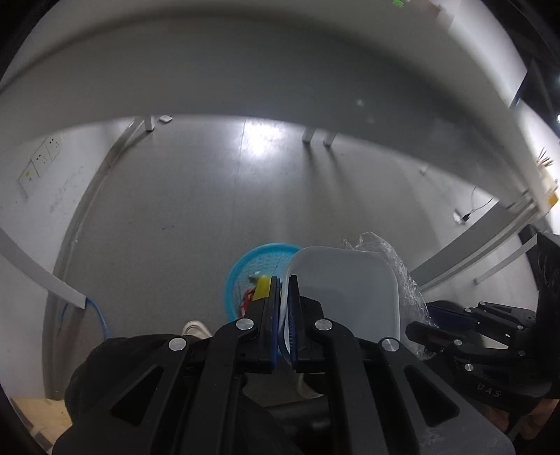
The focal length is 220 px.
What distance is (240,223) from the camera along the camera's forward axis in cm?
81.6

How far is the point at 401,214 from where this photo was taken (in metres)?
1.114

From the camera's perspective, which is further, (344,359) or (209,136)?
(209,136)

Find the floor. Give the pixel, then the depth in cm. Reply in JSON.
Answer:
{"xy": [210, 196], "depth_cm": 85.2}

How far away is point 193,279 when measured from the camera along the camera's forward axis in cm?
64.8

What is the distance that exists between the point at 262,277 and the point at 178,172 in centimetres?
66.7

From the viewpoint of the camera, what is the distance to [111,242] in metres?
0.621

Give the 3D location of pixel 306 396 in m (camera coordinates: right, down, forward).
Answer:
(0.069, 0.487, 0.499)

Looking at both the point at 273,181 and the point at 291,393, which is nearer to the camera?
the point at 291,393

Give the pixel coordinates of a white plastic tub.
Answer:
[345, 287]

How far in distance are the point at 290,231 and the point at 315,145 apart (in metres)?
0.703

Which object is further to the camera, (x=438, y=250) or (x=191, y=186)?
(x=438, y=250)

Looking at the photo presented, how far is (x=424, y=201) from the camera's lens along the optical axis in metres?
1.293

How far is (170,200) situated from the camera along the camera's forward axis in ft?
2.592

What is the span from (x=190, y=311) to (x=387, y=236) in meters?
0.918

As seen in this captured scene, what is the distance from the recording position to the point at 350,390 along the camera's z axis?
45 mm

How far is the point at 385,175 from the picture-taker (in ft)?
4.287

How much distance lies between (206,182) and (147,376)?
930 mm

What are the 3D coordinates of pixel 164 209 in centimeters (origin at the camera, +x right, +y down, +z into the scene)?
(-46.9, -8.7, 76.0)
